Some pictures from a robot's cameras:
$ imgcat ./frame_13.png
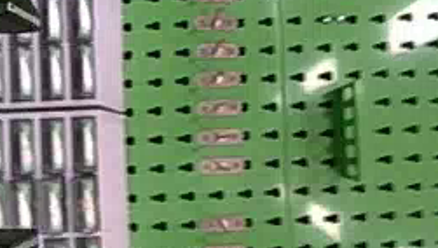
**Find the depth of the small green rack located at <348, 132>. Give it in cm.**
Approx. 62.2 centimeters.

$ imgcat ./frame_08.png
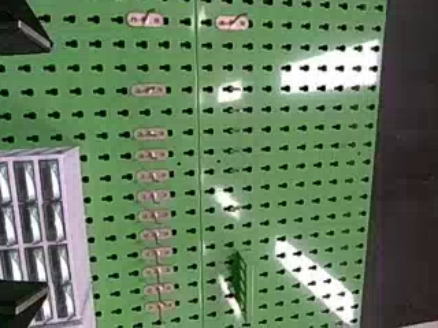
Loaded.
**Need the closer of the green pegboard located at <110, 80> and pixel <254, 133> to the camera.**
The green pegboard located at <110, 80>.

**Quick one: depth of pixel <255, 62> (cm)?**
Approx. 71.8 centimeters.

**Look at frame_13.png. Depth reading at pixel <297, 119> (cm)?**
Approx. 66.1 centimeters.

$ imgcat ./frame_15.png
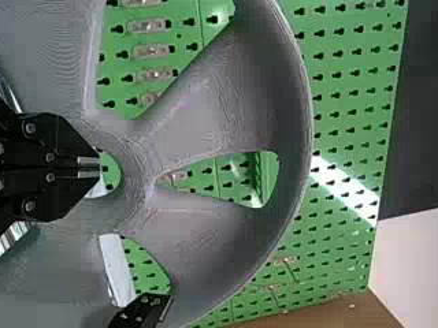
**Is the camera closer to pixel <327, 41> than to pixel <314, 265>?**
Yep.

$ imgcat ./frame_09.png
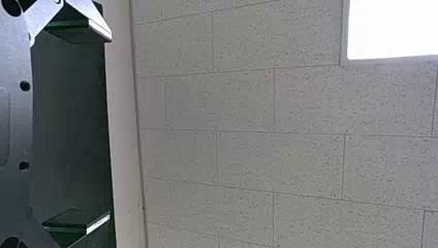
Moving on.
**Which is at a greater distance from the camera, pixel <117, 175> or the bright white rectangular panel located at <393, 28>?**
Pixel <117, 175>.

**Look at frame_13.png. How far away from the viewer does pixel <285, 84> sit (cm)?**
Approx. 66.3 centimeters.

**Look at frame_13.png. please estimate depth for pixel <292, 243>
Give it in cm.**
Approx. 65.2 centimeters.

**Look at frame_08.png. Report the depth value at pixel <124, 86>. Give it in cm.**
Approx. 64.4 centimeters.

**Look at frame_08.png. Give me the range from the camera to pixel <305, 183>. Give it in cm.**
Approx. 80.9 centimeters.

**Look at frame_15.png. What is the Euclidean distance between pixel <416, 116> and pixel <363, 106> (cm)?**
Approx. 25.4 centimeters.

